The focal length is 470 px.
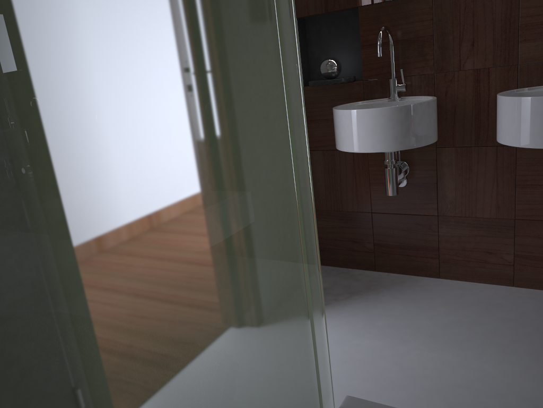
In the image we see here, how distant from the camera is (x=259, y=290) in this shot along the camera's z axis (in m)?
0.62

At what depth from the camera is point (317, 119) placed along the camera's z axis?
2325 mm

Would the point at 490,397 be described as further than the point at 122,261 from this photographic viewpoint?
Yes

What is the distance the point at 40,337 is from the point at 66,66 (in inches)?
8.2

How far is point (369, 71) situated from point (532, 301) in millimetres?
1203

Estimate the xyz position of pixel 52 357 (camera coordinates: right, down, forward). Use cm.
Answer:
(-17, 12, 37)

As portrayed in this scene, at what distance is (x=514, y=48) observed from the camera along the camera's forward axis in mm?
1825

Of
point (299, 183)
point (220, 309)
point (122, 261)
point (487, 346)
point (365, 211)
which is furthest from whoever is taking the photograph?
point (365, 211)

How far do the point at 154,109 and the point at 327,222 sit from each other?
2.07 metres

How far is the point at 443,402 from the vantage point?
1459 mm

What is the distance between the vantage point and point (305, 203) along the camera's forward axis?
73 cm

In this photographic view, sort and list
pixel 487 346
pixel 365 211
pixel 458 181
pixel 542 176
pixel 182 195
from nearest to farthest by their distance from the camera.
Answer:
pixel 182 195
pixel 487 346
pixel 542 176
pixel 458 181
pixel 365 211

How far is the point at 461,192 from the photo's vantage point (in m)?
2.08

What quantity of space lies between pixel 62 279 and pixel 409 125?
5.20 feet

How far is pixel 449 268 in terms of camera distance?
2.21 m

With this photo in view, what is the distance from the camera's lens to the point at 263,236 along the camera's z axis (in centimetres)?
63

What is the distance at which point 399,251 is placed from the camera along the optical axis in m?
2.31

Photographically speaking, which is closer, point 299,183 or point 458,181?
point 299,183

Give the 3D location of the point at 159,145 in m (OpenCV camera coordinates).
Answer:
(-0.11, -0.06, 0.46)

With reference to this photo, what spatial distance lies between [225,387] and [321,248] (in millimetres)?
1999

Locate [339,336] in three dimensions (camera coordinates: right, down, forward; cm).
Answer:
(27, 53, 189)

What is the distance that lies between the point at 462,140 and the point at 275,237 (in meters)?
1.62
